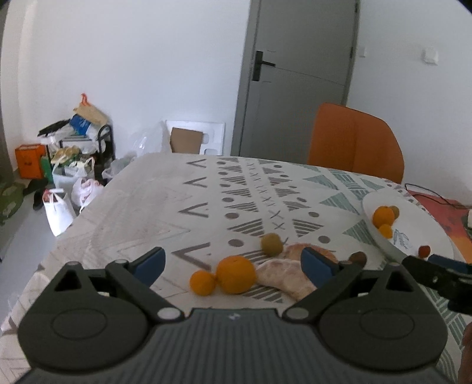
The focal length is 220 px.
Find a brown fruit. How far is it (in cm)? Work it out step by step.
Pixel: (271, 243)
Opposite edges: (262, 249), (281, 240)
Apparent span = sqrt((281 - 262)^2 + (249 - 240)^2) = 21 px
Physical span: about 2.4 cm
Distance = focal length * physical span / apparent span = 220 * 2.4 / 21 = 25.1 cm
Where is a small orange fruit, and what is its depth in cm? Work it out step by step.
Pixel: (235, 271)
Opposite edges: (216, 278), (255, 271)
Apparent span = sqrt((255 - 216)^2 + (278 - 271)^2) = 40 px
Physical span: about 3.7 cm
Distance = focal length * physical span / apparent span = 220 * 3.7 / 40 = 20.4 cm
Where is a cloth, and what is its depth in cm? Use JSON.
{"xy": [207, 209], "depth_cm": 30.8}
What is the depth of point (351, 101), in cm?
144.6
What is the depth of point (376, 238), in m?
0.262
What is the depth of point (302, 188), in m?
0.400
